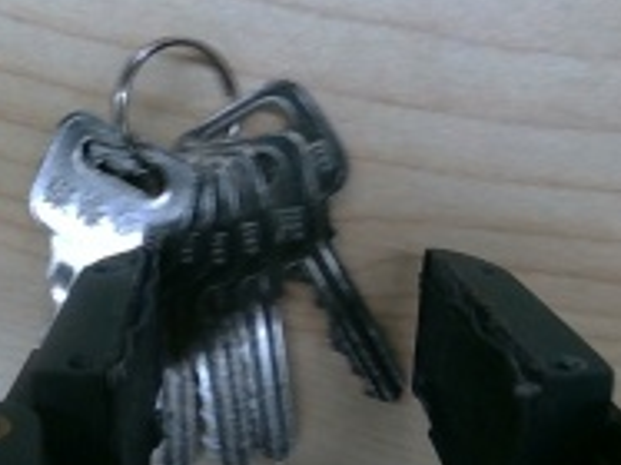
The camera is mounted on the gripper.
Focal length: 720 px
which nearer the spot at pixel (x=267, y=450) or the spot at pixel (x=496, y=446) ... spot at pixel (x=496, y=446)
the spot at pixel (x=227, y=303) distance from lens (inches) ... 4.1
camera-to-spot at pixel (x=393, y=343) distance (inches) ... 4.5
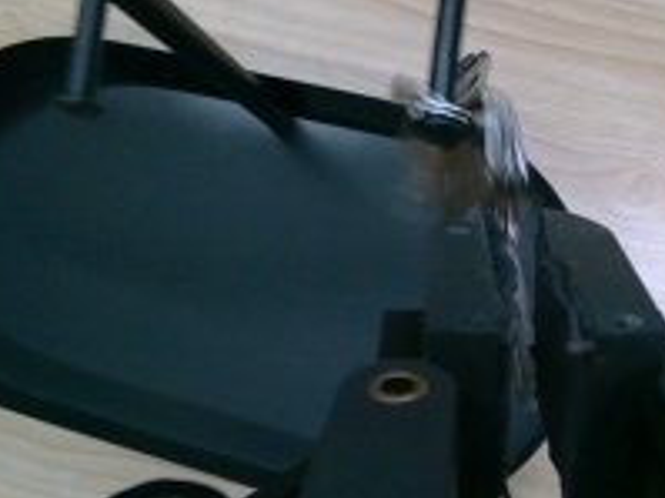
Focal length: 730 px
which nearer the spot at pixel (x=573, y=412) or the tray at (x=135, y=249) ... spot at pixel (x=573, y=412)
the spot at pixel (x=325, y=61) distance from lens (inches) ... 13.0
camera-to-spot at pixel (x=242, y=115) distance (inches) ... 13.1
